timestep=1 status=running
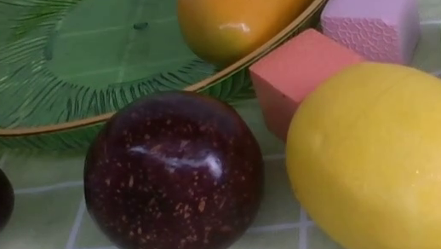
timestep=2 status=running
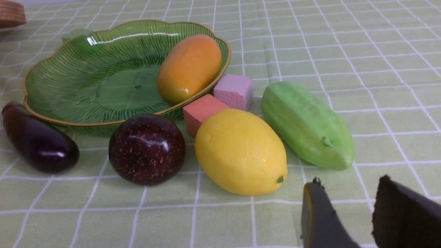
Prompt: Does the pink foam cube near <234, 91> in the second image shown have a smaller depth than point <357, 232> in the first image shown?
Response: nope

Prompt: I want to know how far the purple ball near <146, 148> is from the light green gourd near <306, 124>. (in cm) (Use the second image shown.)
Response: 14.6 cm

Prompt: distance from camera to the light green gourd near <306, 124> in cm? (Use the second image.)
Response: 28.9 cm

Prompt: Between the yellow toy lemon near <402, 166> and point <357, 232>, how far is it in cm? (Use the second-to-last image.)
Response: 2.8 cm

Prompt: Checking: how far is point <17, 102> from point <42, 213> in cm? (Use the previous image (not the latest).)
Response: 8.0 cm

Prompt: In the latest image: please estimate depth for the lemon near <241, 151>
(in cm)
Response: 25.4 cm

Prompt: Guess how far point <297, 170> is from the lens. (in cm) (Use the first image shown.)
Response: 27.7 cm

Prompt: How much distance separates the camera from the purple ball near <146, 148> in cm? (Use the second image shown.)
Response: 27.0 cm

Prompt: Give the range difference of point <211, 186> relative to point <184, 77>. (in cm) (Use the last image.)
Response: -5.9 cm

